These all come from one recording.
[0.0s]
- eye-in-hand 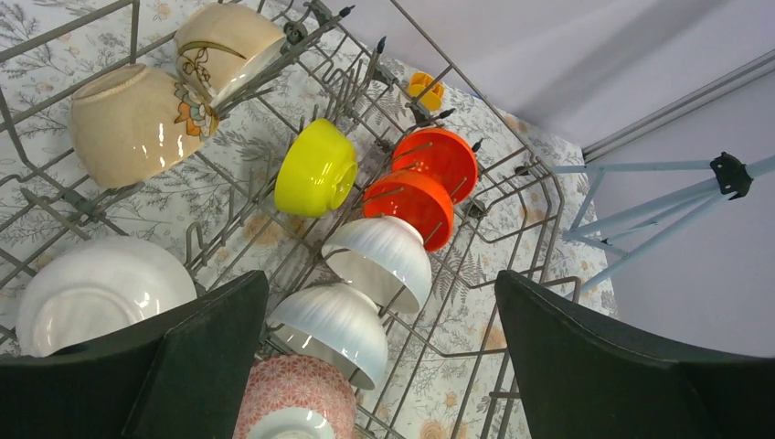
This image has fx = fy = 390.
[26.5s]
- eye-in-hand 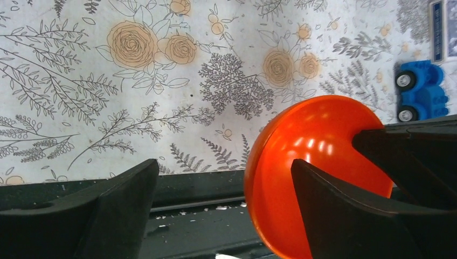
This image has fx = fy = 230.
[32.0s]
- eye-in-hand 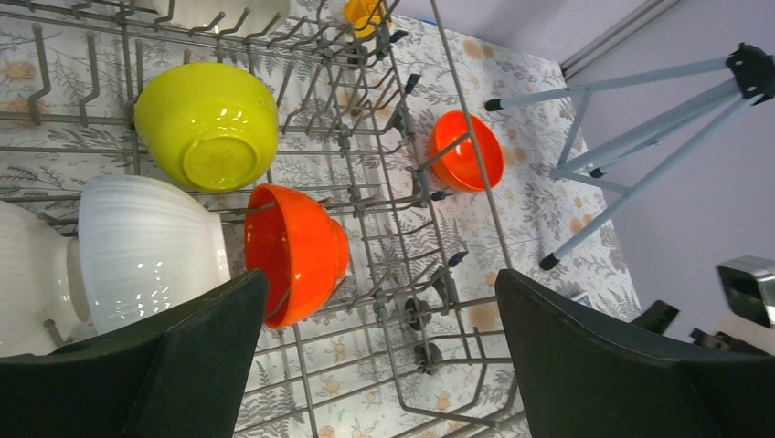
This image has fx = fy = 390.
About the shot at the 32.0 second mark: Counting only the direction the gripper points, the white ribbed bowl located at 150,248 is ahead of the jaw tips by 4 cm.
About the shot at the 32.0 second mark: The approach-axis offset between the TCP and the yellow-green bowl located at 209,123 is 16 cm.
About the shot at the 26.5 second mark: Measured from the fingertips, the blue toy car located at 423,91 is 31 cm away.
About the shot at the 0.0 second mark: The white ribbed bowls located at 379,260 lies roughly 20 cm from the fingertips.
